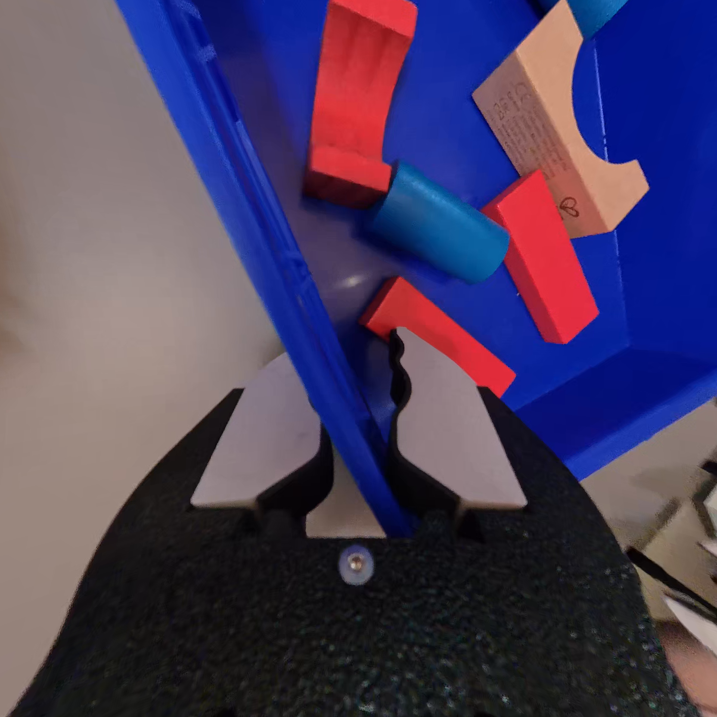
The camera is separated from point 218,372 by 15 cm.
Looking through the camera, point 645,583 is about 81 cm away.
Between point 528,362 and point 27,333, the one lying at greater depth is point 528,362.
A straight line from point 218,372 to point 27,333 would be 7 cm long.
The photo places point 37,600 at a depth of 15 cm.
